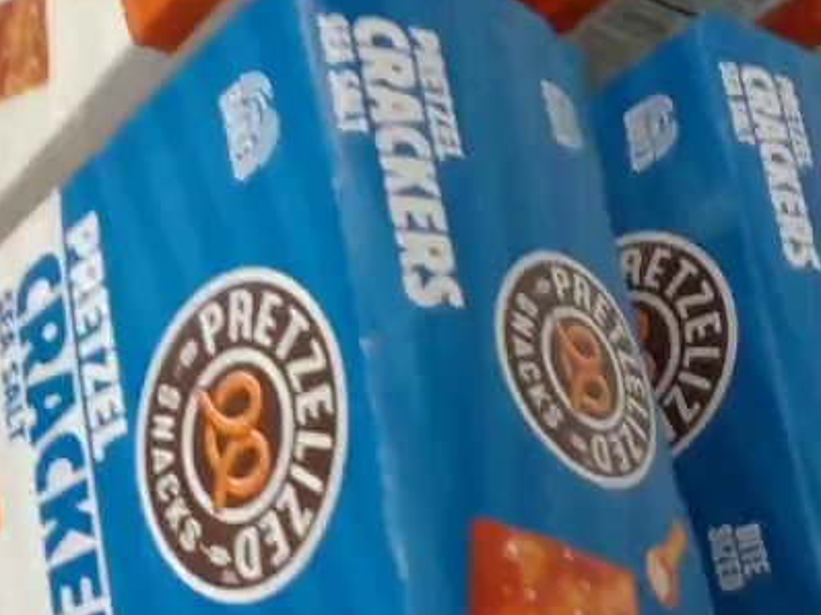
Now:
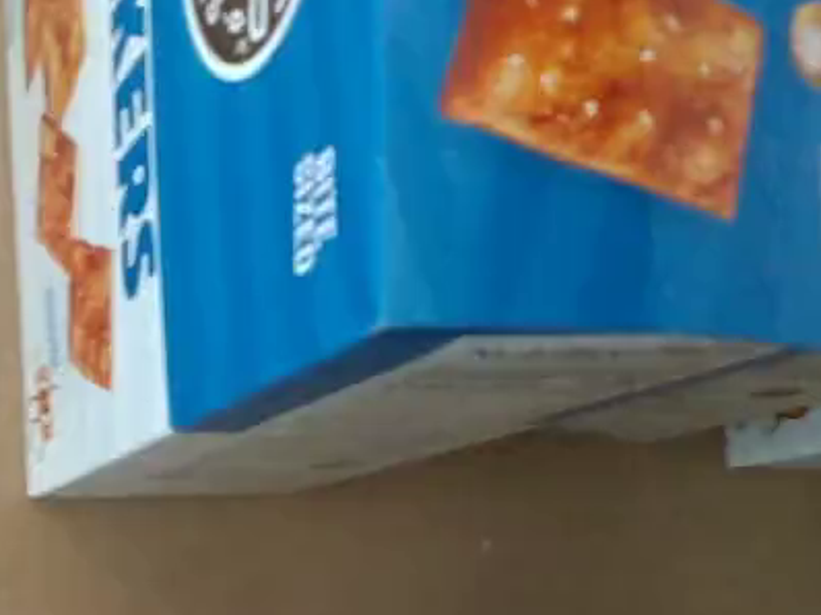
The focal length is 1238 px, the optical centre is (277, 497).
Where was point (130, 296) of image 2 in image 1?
out of view
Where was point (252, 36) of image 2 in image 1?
[242, 573]
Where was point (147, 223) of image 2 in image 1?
out of view
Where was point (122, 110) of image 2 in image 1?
[62, 587]
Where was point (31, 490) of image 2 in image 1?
out of view
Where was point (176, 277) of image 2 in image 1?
out of view
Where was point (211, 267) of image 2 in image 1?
out of view
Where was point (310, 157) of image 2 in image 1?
out of view
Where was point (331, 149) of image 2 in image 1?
out of view
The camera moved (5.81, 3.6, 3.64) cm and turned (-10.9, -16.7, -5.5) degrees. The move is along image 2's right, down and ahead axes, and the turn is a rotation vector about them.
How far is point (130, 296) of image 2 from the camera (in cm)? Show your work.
Match in image 1: out of view, so can't triangulate
Depth ≈ 21.6 cm
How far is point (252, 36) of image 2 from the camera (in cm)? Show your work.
Match in image 1: (242, 573)
Lens distortion: small
Corrected for the turn = (242, 573) rotated by (10.9, 16.7, 5.5) degrees = (616, 348)
Shift in x = 616 - 252 = 364 px
Pixels from centre = 616 - 277 = 339 px
Depth = (focal length * move right - pixels from centre * move ahead) / shift = (1238 * 5.81 - 339 * 3.64) / 364 = (7192.78 - 1233.96) / 364 = 5958.82 / 364 = 16.4 cm
